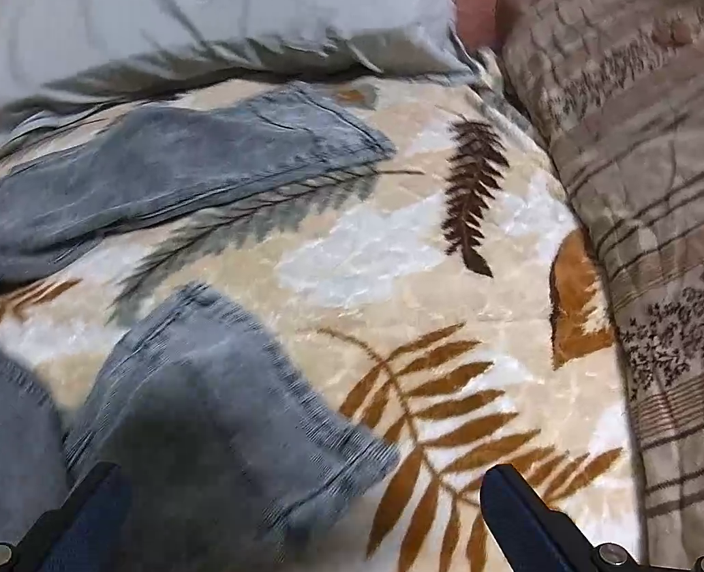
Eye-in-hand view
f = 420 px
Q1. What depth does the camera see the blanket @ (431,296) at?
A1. 26.1 centimeters

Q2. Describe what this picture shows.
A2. A pair of open gripper jaws is over a cream blanket with a leaf pattern, with grey-blue denim lying on it, a grey pillow or cushion at the top and brown striped fabric on the right.

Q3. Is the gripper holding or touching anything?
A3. The gripper's jaws are open with nothing held between them, though I can't tell whether they are touching the fabric below.

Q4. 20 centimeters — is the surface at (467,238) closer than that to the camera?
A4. nope

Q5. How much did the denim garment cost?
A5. The photo doesn't show its price, so I can't tell.

